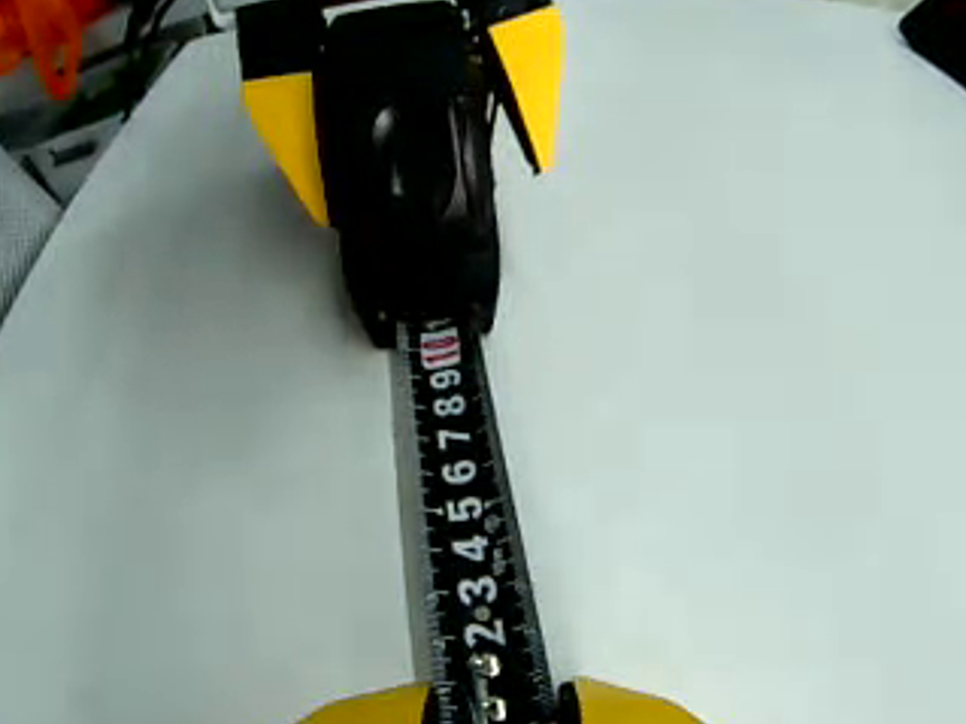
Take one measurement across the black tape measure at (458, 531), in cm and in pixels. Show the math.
Physical size ≈ 2.3 cm
Edges: (415, 539), (516, 521)
Size in the image = √((516 − 415)² + (539 − 521)²) = 103 px
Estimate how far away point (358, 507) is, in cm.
16.2
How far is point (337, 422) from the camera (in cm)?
17.9
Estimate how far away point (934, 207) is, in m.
0.231
